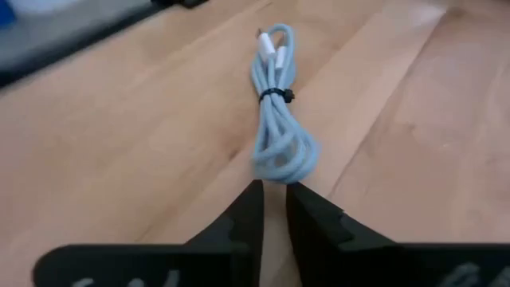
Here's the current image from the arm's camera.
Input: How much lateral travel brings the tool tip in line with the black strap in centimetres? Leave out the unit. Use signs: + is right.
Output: +0.8
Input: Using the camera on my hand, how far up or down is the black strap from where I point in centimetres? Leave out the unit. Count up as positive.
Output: +3.2
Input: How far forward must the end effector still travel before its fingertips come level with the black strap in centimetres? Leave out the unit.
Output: 4.8
